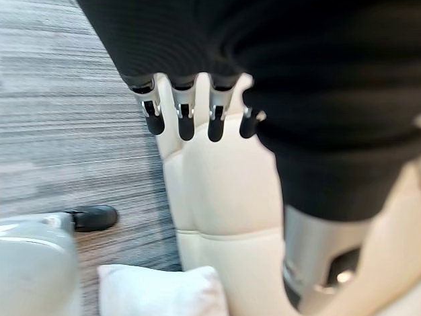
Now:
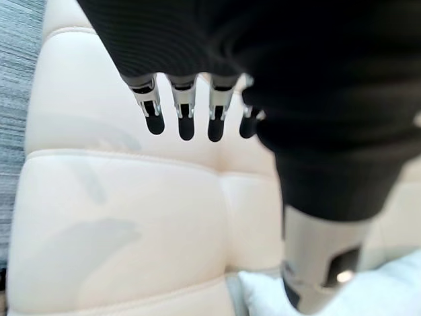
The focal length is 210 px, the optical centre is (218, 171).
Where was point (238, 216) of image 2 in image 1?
hidden
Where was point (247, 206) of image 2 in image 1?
hidden
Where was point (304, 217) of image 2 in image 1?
on the gripper
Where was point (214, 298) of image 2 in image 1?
hidden
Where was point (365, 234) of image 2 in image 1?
on the gripper
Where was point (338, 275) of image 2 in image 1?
on the gripper
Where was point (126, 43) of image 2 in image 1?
on the gripper
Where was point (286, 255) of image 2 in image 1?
on the gripper
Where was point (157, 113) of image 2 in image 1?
on the gripper
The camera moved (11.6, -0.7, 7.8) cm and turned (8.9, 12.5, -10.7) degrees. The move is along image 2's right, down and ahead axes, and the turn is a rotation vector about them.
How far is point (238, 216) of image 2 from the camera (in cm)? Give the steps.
In image 1: hidden, so can't triangulate
Depth by eye ≈ 36.5 cm
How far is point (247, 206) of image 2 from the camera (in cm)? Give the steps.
In image 1: hidden, so can't triangulate
Depth by eye ≈ 38.3 cm
